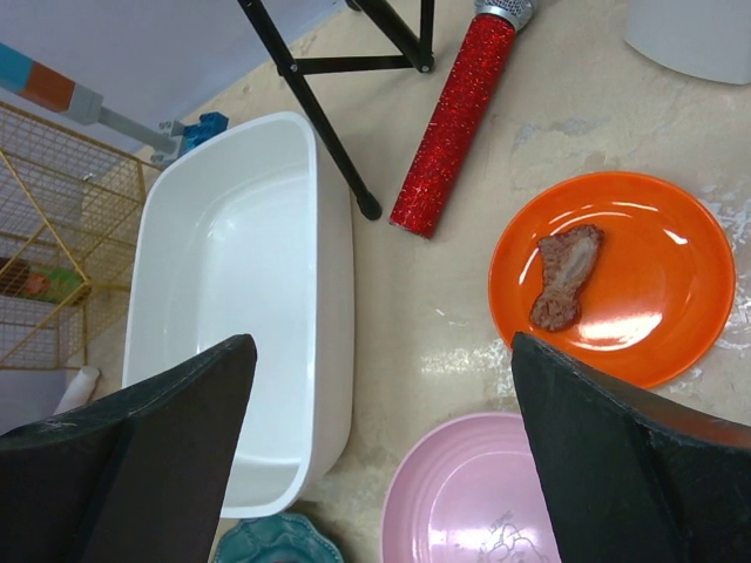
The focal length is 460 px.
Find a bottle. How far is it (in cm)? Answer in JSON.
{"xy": [27, 280], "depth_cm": 59.7}
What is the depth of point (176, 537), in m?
0.095
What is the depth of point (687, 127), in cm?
30.9
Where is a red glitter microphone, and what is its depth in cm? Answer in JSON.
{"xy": [496, 24], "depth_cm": 36.2}
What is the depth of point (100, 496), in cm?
7.0
